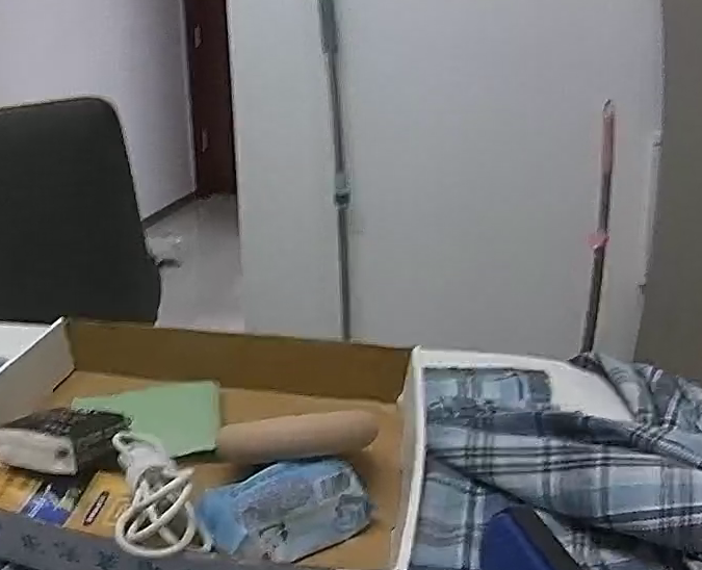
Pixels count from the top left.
Tell me by how much the surface at (352, 96) is farther from the camera than the surface at (25, 181). Answer: 1.2 feet.
What depth does the camera see the surface at (262, 165) at? Answer: 4.7 feet.
Where along the depth axis is the surface at (554, 313), counting from the camera? Answer: 4.7 feet.
How long would a straight line from the surface at (262, 165) to the surface at (433, 292) be? Answer: 1.6 feet.
Estimate the distance between the camera and the surface at (443, 19). Answer: 4.2 feet.
So how far is the surface at (443, 19) from the surface at (352, 96)? Answer: 0.9 feet.
How far away from the viewer does the surface at (433, 292) sit? Answer: 4.8 feet.
Under 2 feet from the camera, the surface at (155, 278)? Answer: No.
